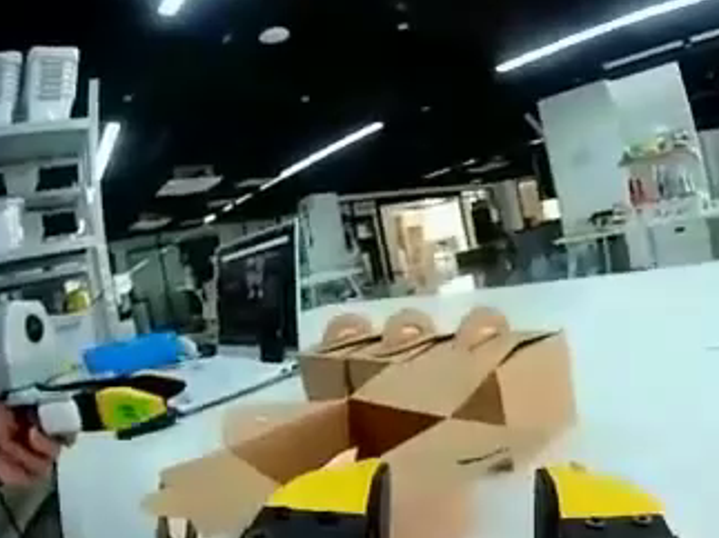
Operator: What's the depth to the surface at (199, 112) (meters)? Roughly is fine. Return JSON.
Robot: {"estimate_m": 4.1}
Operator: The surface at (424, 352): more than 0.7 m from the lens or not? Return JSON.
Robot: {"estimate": false}
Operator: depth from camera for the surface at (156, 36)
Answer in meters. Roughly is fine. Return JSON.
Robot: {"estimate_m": 2.8}
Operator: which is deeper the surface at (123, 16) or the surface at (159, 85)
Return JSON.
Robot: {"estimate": "surface at (159, 85)"}
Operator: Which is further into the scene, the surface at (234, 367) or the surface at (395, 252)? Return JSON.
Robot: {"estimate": "surface at (395, 252)"}
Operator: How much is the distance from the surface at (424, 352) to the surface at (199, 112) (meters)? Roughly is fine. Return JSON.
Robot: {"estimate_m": 4.4}
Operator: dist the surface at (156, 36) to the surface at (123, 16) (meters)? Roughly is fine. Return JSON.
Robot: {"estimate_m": 0.4}
